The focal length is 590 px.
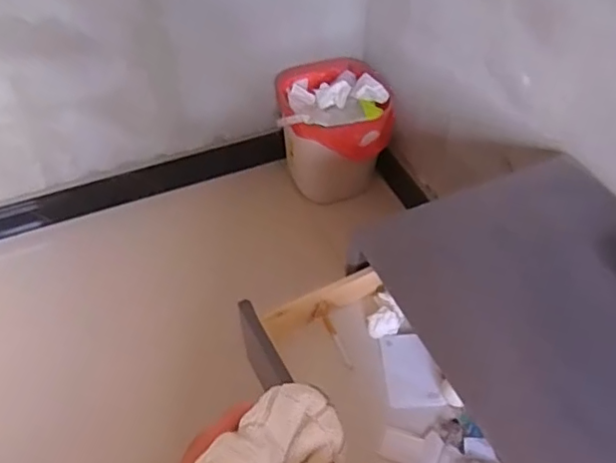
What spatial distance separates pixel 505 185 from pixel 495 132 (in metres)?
0.292

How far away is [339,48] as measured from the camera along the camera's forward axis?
138.7 cm

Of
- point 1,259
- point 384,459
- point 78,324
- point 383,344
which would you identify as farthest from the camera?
point 78,324

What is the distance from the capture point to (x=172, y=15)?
116.6cm

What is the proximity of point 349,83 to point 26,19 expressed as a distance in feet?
2.240

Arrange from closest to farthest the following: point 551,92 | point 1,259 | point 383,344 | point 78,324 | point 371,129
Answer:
point 383,344 < point 551,92 < point 371,129 < point 1,259 < point 78,324

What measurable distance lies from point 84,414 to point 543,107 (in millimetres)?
1538

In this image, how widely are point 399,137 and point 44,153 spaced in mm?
806

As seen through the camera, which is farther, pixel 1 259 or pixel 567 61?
pixel 1 259

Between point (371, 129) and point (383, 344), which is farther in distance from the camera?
point (371, 129)

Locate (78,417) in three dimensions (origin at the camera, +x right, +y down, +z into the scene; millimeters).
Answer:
(-695, 562, 1785)

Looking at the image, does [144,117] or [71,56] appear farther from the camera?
[144,117]

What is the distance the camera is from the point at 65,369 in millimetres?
1718

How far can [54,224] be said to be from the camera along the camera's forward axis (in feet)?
4.640

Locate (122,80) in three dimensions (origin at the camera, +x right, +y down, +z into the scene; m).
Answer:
(-0.386, -0.313, 1.225)

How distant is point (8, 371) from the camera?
167.0 cm

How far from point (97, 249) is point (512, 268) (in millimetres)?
1088

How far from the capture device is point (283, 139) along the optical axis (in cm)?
147.3

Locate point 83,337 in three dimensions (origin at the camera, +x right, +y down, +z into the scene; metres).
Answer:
(-0.614, 0.290, 1.613)

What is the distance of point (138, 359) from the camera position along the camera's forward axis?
1.662 m

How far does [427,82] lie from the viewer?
1234mm

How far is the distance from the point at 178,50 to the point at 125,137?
0.237m

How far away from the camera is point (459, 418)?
0.750 meters
